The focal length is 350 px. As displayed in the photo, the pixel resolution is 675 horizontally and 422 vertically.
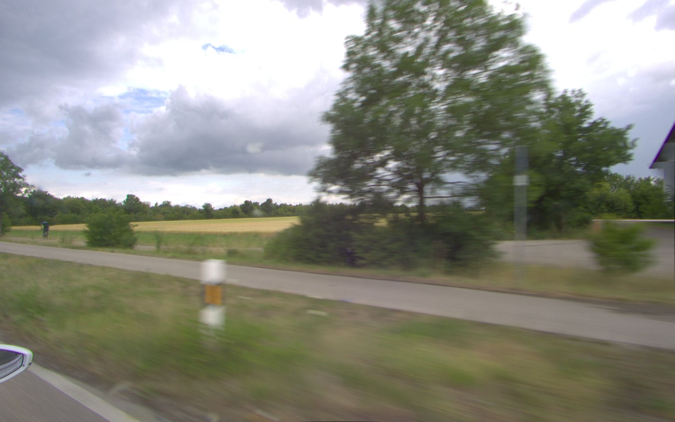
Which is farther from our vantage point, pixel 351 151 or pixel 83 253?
pixel 83 253

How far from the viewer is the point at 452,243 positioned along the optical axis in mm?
10392

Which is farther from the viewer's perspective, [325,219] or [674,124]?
[674,124]

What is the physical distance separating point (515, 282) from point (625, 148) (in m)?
19.7

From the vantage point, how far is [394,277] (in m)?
8.41

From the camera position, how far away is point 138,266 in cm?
1074

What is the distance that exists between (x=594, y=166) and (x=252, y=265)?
71.8 feet

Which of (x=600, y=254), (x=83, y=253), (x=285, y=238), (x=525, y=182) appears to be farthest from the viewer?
(x=83, y=253)

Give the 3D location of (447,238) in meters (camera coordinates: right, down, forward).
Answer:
(3.36, 0.62, 10.54)

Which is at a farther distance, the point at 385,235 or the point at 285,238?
the point at 285,238

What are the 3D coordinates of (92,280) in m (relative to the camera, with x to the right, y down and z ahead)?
(-5.59, 1.38, 7.87)

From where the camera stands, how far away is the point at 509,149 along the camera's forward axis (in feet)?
27.5

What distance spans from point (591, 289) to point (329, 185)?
6905 mm

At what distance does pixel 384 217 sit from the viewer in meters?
12.9

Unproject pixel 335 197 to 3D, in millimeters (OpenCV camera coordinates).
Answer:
(-84, -708, 12398)

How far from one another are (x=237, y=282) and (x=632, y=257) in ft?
26.6

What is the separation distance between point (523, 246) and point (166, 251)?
17680 millimetres

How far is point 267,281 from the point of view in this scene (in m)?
8.18

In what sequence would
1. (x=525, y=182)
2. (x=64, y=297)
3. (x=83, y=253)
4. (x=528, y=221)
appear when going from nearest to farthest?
(x=64, y=297), (x=525, y=182), (x=83, y=253), (x=528, y=221)

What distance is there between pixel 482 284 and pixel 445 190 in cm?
303

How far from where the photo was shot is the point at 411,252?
10.2m

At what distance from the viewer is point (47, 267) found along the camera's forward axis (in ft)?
32.8

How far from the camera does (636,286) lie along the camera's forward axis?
6.83m
